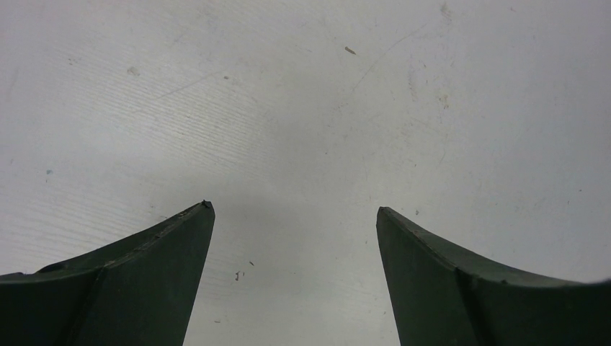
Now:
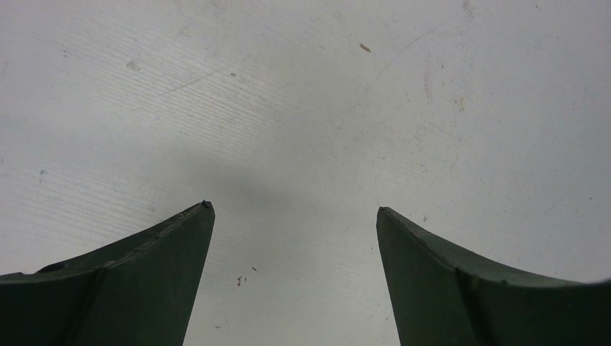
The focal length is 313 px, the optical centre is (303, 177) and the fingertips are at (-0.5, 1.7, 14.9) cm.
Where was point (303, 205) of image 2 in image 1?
[298, 201]
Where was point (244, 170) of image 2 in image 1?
[239, 167]
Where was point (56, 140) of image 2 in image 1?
[61, 141]
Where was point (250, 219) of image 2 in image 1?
[246, 215]
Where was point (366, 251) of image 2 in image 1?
[360, 244]
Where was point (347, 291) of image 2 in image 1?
[344, 285]
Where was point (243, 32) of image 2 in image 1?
[235, 39]
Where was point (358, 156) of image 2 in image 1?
[348, 152]
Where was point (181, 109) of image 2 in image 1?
[178, 110]
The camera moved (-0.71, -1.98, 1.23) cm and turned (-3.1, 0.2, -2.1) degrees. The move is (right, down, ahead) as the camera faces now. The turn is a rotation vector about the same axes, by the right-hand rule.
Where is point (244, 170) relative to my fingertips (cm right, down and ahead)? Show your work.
Same point in image 1: (239, 167)
Lens distortion: small
Without the rotation = (239, 167) rotated by (3.1, -0.2, 2.1) degrees = (238, 148)
Shift in y = 148 - 170 = -22 px
Pixels from centre = 148 - 177 = -29 px
Depth = (focal length · move down - pixels from centre · move ahead) / shift = (313 · (-1.98) - (-29) · 1.23) / (-22) = (-619.74 - (-35.67)) / (-22) = -584.07 / (-22) = 26.5 cm
Right of the camera = (x - centre x) · depth / focal length = (244 - 303) · 26.5 / 313 = -5.0 cm
Down from the camera = (y - centre y) · depth / focal length = (170 - 177) · 26.5 / 313 = -0.6 cm
From the fingertips = (right, down, depth) - fingertips = (-5.0, -0.6, 26.5) - (-0.5, 1.7, 14.9) = (-4.5, -2.3, 11.6) cm
If I closed now, would that point be between the fingertips? no
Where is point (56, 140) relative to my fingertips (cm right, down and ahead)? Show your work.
Same point in image 1: (61, 141)
Lens distortion: small
Without the rotation = (61, 141) rotated by (3.1, -0.2, 2.1) degrees = (59, 115)
Shift in y = 115 - 140 = -25 px
Pixels from centre = 115 - 177 = -62 px
Depth = (focal length · move down - pixels from centre · move ahead) / shift = (313 · (-1.98) - (-62) · 1.23) / (-25) = (-619.74 - (-76.26)) / (-25) = -543.48 / (-25) = 21.7 cm
Right of the camera ≈ -17.4 cm
Down from the camera ≈ -2.6 cm
From the fingertips = (right, down, depth) - fingertips = (-17.4, -2.6, 21.7) - (-0.5, 1.7, 14.9) = (-16.9, -4.3, 6.8) cm
If I closed now, would that point be between the fingertips? no
